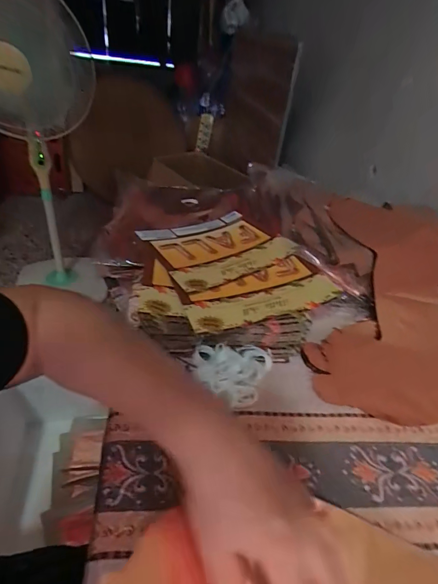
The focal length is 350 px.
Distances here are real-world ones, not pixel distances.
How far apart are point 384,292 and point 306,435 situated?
0.815ft

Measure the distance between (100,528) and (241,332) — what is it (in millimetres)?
224

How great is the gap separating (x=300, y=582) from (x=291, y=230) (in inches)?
16.71

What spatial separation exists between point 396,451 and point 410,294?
0.238 meters

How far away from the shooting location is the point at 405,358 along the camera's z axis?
1.524ft

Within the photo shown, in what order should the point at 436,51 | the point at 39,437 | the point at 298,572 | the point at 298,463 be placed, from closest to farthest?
1. the point at 298,572
2. the point at 298,463
3. the point at 436,51
4. the point at 39,437

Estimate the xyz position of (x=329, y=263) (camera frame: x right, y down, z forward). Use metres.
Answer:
(0.154, -0.040, 0.490)

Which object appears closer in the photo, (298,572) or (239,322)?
(298,572)

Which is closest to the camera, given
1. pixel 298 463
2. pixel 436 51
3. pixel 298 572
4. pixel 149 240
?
pixel 298 572

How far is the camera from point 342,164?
119.7 centimetres

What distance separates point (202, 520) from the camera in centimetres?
22.1

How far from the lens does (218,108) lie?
6.435 ft

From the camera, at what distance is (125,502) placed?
303mm

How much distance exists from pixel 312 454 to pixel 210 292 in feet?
0.687

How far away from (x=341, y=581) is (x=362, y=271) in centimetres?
36.8

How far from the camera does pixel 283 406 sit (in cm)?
39.1

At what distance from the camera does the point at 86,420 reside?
41.25 inches

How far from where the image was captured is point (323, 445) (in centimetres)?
36.3

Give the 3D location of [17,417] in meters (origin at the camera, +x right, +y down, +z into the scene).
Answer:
(-0.586, 0.367, 1.020)

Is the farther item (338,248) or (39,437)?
(39,437)

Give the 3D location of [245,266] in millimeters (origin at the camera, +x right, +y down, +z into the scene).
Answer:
(37, -34, 479)

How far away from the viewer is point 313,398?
40.6 cm

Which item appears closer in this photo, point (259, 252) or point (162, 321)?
point (162, 321)
